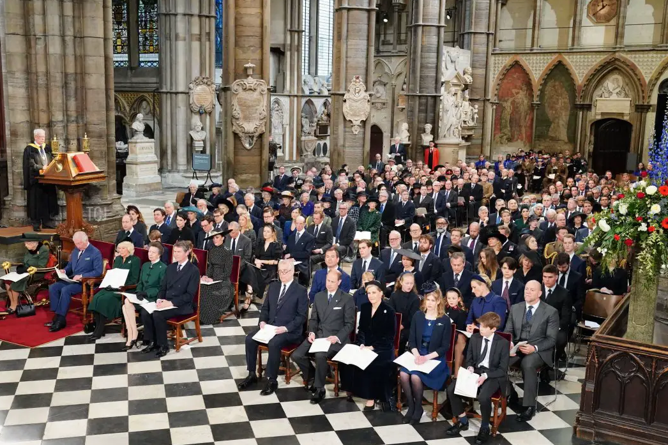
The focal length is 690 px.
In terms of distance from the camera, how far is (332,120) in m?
20.9

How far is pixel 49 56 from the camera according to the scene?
11522mm

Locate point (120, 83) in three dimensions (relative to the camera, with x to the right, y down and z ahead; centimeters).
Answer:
(-822, -536, 2623)

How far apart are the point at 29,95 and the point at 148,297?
5133 mm

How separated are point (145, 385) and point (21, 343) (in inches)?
84.9

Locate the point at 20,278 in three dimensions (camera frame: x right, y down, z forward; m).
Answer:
(-4.38, 0.78, 9.47)

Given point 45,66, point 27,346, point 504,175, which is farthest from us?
point 504,175

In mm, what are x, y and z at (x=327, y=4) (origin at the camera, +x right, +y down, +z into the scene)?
(-326, -10488, 33018)

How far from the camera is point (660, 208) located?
646cm

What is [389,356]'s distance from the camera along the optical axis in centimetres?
728

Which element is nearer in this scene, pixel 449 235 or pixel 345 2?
pixel 449 235

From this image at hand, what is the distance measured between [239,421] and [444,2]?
20.5m

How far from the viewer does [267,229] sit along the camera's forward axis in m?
10.6

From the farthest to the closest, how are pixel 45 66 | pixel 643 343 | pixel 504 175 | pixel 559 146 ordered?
pixel 559 146
pixel 504 175
pixel 45 66
pixel 643 343

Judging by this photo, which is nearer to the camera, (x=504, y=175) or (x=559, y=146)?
(x=504, y=175)

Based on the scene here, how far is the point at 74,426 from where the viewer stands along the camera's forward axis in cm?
661

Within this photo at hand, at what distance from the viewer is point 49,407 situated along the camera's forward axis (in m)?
7.00

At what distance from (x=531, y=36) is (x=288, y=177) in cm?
1802

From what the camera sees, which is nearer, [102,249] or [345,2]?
[102,249]

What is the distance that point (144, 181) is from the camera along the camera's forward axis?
64.7 ft

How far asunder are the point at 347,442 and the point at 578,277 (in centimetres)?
398

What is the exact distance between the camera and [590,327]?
27.0 feet

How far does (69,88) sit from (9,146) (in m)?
1.46
